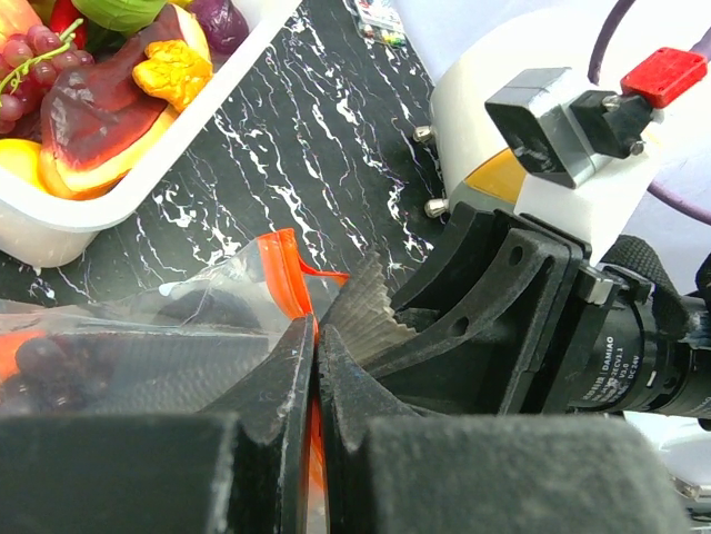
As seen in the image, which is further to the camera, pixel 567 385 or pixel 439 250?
pixel 439 250

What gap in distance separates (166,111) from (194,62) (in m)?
0.053

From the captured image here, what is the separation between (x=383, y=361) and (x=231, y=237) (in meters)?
0.322

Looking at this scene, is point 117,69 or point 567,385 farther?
point 117,69

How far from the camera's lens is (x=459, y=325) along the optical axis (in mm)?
185

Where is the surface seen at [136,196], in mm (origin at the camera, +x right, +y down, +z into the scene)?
(-129, -41, 273)

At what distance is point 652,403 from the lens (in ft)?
0.716

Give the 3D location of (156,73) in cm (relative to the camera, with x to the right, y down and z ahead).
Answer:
(-15.4, -14.9, 36.1)

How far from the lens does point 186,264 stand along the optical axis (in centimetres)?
43.3

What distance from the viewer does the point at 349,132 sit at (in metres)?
0.643

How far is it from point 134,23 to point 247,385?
398 millimetres

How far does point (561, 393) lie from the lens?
0.187 m

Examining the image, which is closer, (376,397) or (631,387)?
(376,397)

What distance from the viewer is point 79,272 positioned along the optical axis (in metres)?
0.374

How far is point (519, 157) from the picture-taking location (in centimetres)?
21.3

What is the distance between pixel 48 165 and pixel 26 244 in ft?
0.189

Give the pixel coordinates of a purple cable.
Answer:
(704, 213)

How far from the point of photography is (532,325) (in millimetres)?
178
